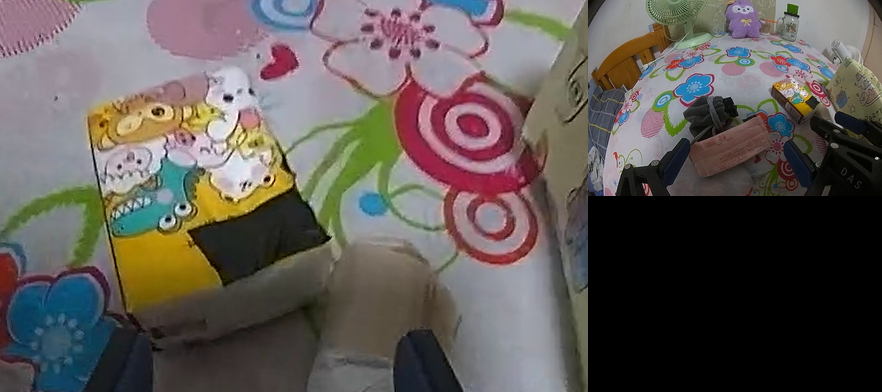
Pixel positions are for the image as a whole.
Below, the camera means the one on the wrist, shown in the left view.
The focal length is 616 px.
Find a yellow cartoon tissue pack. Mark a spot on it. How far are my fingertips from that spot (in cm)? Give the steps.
Where the fingertips would meet: at (277, 359), depth ≈ 12.9 cm
Yellow cartoon tissue pack: at (200, 194), depth ≈ 15.5 cm
Ahead = object depth − fingertip depth = 15.5 − 12.9 = 2.6 cm
Right of the fingertips ≈ -1.9 cm
Down from the fingertips ≈ -3.5 cm
Straight-line distance = √(ahead² + right² + down²) = √(2.6² + (-1.9)² + (-3.5)²) = 4.8 cm
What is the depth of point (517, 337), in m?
0.153
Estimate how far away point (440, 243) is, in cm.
17.2
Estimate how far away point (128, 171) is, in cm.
16.0
